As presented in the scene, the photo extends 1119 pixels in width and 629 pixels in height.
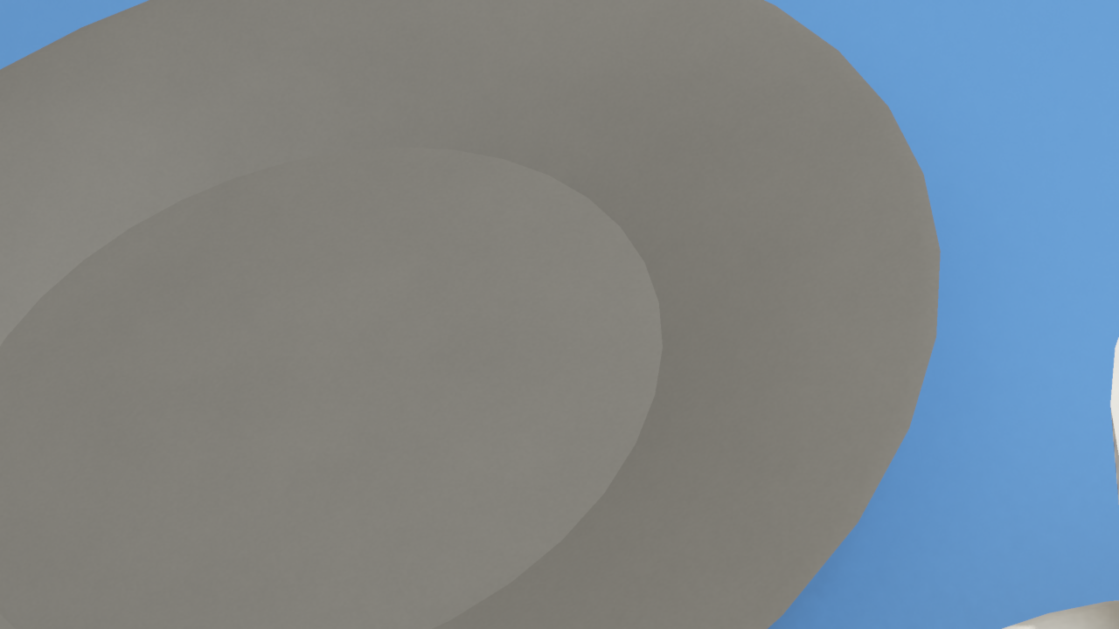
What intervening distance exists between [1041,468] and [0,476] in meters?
0.16

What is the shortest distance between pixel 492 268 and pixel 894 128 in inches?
2.73

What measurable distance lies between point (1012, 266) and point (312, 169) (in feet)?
0.41

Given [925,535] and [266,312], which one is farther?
[266,312]

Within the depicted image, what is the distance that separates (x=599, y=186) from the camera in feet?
1.32

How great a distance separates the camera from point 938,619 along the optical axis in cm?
32.8

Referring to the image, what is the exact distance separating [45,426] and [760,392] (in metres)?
0.12

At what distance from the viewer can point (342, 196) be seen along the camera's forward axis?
0.42 metres

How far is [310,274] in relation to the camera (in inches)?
15.86

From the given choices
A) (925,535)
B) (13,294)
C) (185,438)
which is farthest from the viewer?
(13,294)

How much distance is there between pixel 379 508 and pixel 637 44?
10.2cm

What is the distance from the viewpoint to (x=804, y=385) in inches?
13.65

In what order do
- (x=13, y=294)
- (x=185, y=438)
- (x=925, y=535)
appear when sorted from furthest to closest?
(x=13, y=294) > (x=185, y=438) > (x=925, y=535)

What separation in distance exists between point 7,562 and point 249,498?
3.9 centimetres

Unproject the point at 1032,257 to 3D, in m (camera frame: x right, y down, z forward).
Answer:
(0.074, -0.009, 0.375)

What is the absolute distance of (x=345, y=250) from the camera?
0.41 m

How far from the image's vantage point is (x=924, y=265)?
0.35 m

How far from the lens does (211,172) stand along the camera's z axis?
0.43 meters

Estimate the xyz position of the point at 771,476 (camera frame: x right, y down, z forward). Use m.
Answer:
(0.030, 0.023, 0.335)

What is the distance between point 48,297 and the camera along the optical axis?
1.356 ft

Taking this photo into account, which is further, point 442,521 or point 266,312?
point 266,312

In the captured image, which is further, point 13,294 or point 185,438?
point 13,294

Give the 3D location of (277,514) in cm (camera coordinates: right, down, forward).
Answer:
(-4.3, 3.0, 36.3)
